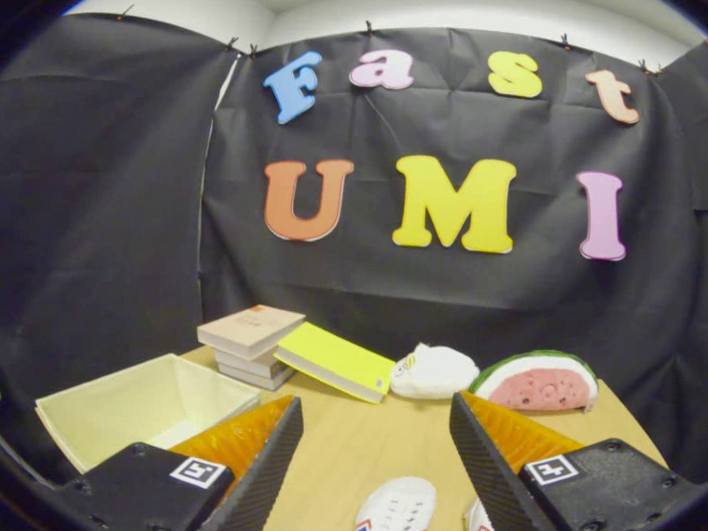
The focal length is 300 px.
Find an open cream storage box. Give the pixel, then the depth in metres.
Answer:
[145,407], 0.331 metres

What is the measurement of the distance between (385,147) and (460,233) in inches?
15.77

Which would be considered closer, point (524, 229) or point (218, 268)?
point (524, 229)

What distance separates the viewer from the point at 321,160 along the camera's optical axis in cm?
98.5

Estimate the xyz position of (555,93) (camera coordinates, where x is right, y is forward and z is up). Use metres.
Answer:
(0.684, 0.695, 0.707)

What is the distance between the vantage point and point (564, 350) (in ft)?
2.497

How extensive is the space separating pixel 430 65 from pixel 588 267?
3.169 feet

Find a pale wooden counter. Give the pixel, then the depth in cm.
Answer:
[350, 454], 38.7 cm

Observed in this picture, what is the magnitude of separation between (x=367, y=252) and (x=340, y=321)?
272 mm

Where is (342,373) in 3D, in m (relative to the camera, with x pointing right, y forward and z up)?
(-0.026, 0.589, -0.257)

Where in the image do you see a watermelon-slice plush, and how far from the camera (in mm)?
(538, 382), 490 mm

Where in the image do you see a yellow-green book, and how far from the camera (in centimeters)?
(336, 360), 62.9 centimeters

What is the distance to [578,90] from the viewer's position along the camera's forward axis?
0.649 meters

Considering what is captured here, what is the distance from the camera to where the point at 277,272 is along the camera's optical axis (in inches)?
40.84

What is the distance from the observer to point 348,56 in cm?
92.2

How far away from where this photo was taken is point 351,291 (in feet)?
3.145

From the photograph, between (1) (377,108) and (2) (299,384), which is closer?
(2) (299,384)

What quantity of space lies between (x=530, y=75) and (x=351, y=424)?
1309mm

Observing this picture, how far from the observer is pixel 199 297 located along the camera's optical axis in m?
1.119

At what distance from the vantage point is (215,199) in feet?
3.543
